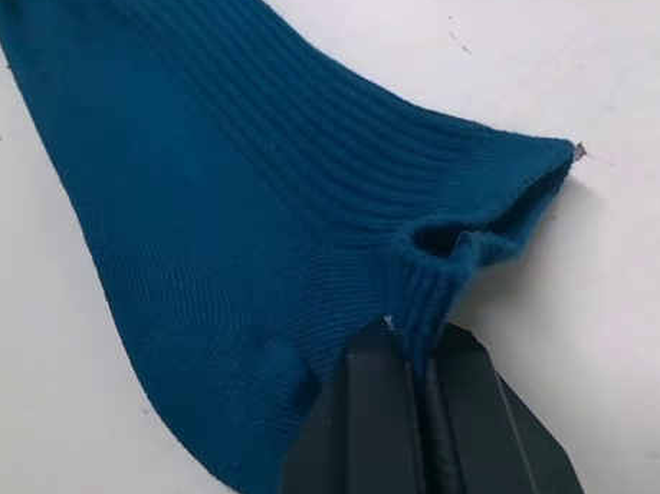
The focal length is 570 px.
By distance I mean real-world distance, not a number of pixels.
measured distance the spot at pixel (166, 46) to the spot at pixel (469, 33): 8.7 cm.
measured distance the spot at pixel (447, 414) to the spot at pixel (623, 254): 6.3 cm.
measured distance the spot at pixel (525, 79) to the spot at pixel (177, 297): 9.6 cm.
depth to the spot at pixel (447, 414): 6.5 cm.
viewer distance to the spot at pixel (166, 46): 16.9 cm.
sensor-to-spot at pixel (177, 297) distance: 11.4 cm.
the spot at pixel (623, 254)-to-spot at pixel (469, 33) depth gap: 4.2 cm.
